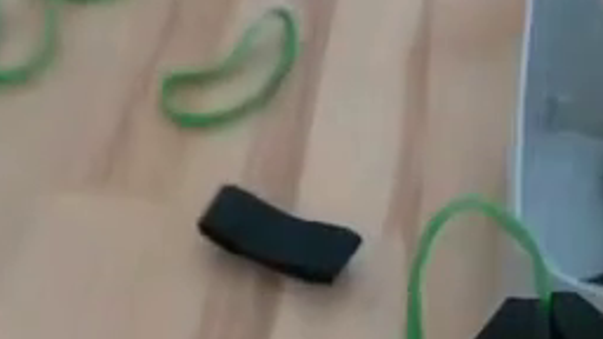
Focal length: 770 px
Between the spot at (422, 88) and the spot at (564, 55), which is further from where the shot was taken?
The spot at (422, 88).
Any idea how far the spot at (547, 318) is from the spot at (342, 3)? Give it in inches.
About 11.8 in.
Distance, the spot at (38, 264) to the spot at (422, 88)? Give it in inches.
About 6.5 in.
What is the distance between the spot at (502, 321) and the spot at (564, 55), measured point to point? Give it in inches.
About 8.4 in.
